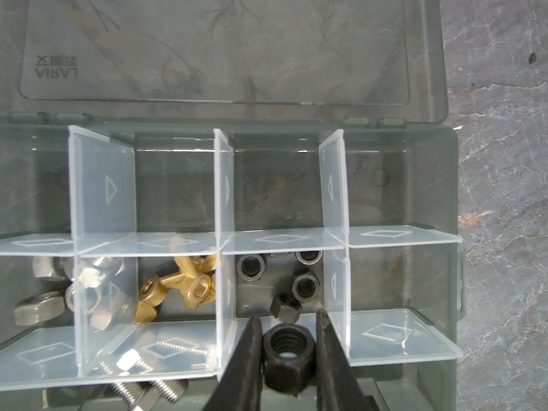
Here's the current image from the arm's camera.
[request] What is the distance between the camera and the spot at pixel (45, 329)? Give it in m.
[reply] The spot at pixel (45, 329) sits about 0.181 m away.
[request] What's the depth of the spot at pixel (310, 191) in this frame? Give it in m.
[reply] Depth: 0.184 m.
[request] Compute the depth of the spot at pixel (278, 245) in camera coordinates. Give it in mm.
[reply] Close to 139 mm.
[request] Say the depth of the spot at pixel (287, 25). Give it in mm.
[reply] About 180 mm from the camera.
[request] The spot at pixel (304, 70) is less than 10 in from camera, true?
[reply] Yes
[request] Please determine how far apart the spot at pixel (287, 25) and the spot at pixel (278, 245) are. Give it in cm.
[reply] About 16.0 cm apart.
